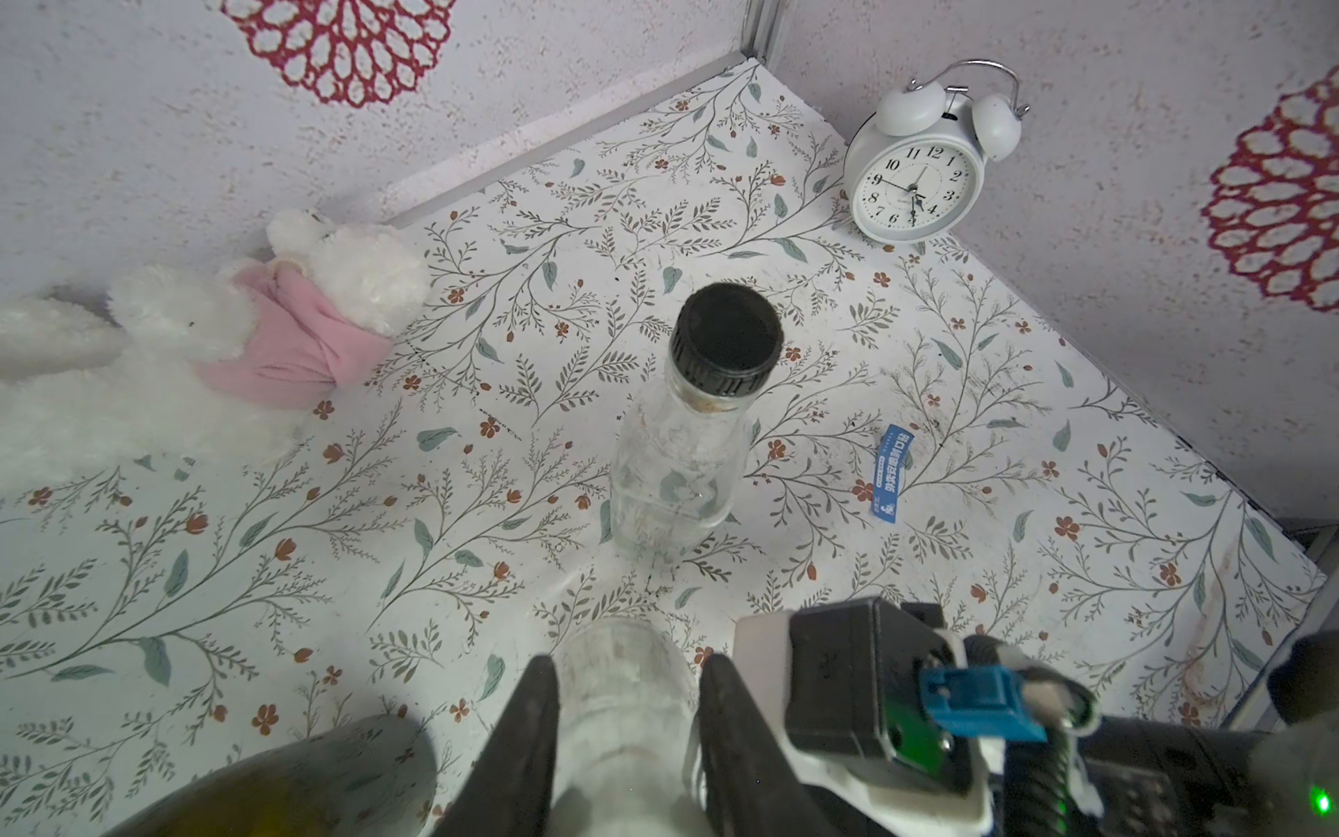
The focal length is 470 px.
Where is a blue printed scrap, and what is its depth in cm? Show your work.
Position in the image: (895, 446)
Edges: (880, 517), (900, 427)
Span in pixels = sqrt((900 - 880)^2 + (517 - 427)^2) = 92 px
True span: about 7.4 cm
Distance = focal length * true span / span in pixels = 470 * 7.4 / 92 = 37.8 cm
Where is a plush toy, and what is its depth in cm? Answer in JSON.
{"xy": [216, 367], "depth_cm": 29.3}
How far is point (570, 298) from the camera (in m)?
0.426
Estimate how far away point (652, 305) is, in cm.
42.6
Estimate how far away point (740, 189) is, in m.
0.479
